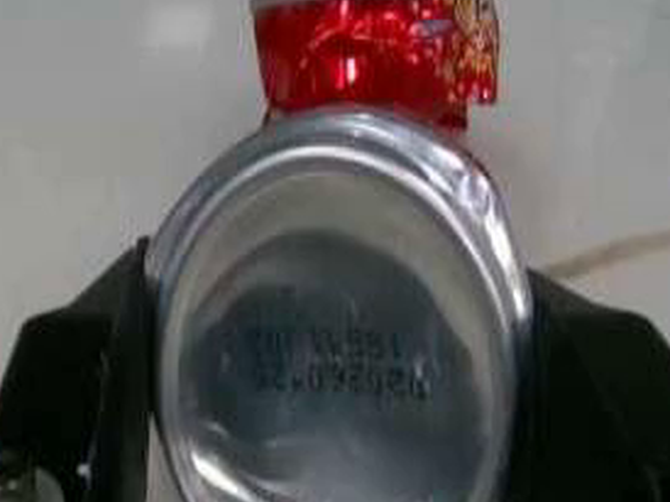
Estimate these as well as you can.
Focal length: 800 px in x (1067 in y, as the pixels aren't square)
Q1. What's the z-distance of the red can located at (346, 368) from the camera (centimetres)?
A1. 11.8 centimetres

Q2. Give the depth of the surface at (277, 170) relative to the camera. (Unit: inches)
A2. 4.6 inches

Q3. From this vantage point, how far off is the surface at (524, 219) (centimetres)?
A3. 20.3 centimetres

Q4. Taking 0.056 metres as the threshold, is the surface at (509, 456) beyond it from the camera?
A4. Yep

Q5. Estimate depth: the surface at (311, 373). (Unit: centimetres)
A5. 11.8 centimetres

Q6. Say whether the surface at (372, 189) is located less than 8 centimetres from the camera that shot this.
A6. Nope

